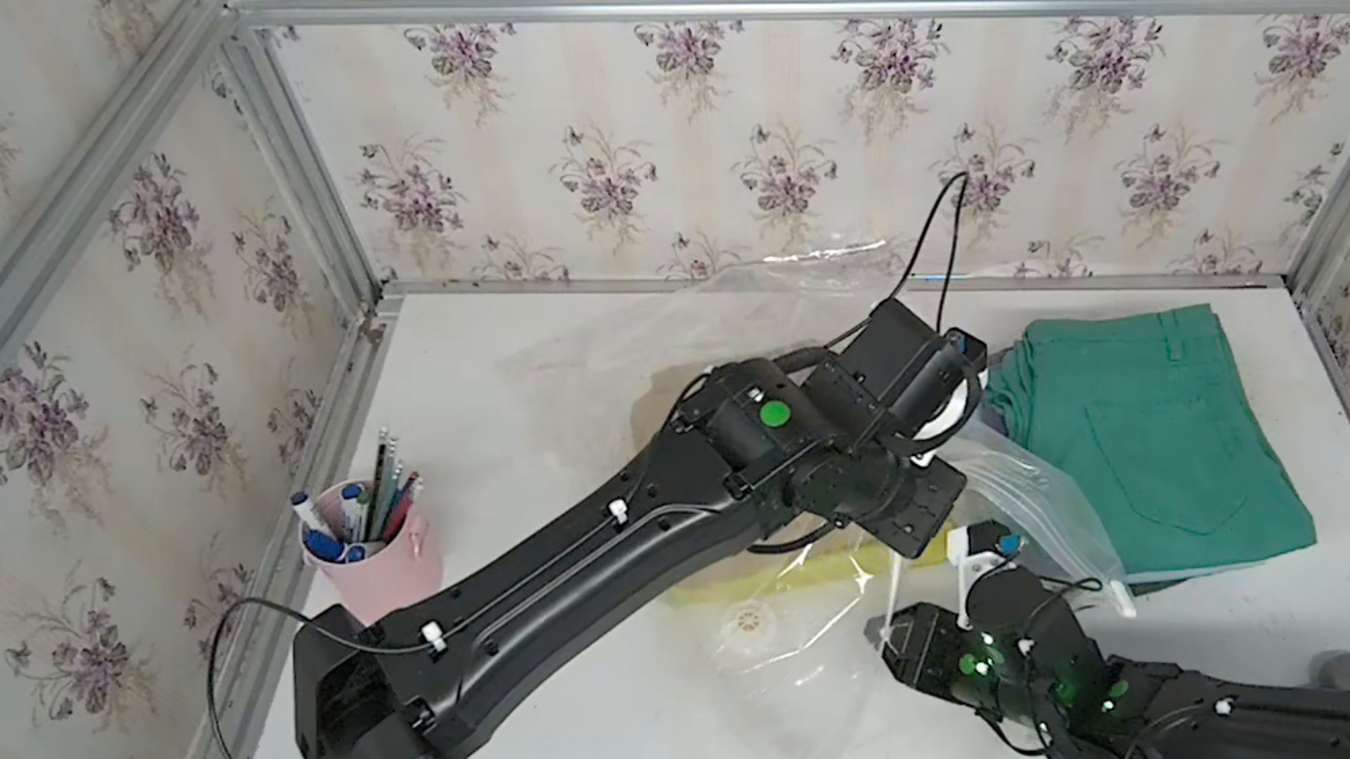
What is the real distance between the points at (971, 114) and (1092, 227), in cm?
23.3
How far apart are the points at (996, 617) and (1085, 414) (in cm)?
34.2
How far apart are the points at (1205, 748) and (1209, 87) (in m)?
0.76
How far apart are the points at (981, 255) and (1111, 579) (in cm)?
56.1
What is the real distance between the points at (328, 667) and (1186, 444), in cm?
77.1
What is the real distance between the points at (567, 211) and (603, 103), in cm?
14.9
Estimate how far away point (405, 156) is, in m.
1.12
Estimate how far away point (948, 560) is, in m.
0.82
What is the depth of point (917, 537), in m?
0.64
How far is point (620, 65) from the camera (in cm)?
104.9
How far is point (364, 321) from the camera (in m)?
1.24
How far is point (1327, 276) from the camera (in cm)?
123.6
